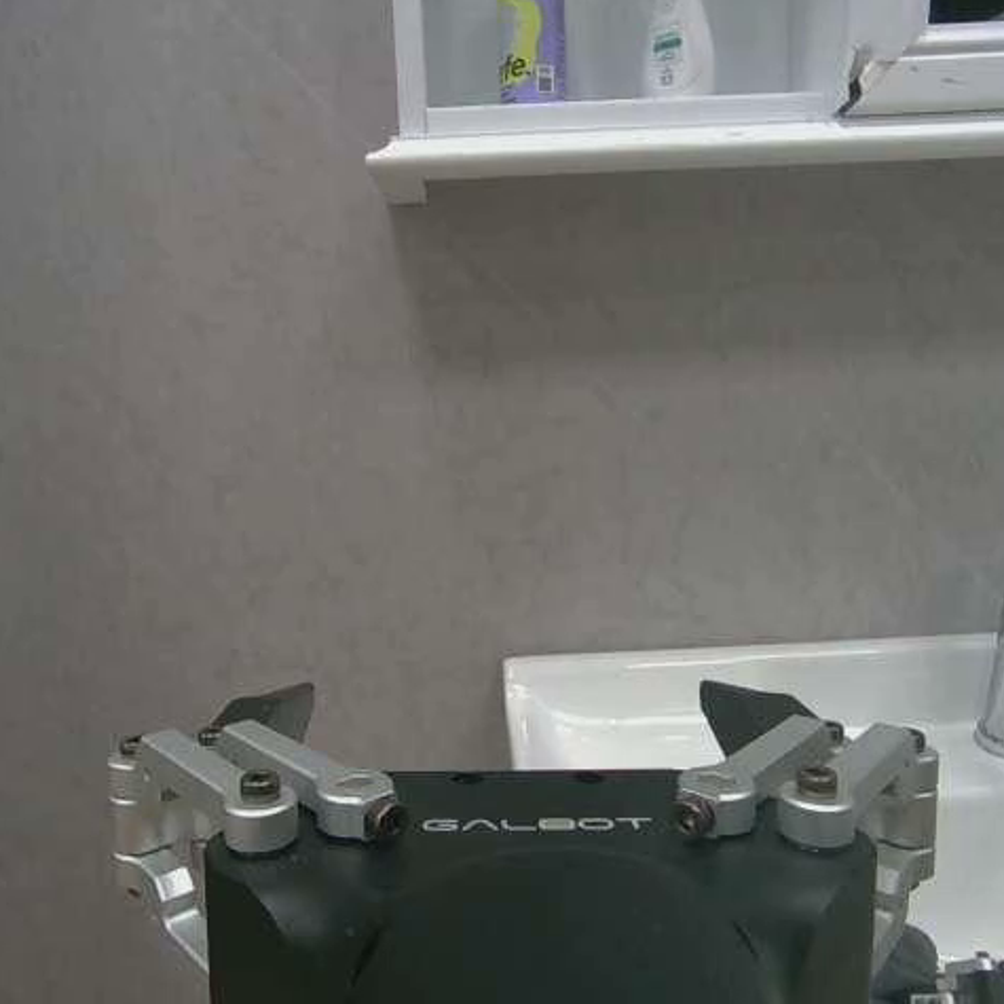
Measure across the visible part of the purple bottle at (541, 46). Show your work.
Physical size ≈ 4.2 cm
Edges: (502, 46), (565, 46)
Size in pixels = 565 − 502 = 63 px
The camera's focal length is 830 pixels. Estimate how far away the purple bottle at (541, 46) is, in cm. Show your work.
Depth = focal length × physical size / size in pixels = 830 × 4.2 / 63 = 55.3 cm
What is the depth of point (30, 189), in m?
0.625
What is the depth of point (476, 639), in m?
0.700
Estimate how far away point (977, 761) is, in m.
0.634
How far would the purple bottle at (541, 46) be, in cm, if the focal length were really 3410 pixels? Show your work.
Depth = focal length × physical size / size in pixels = 3410 × 4.2 / 63 = 227.3 cm
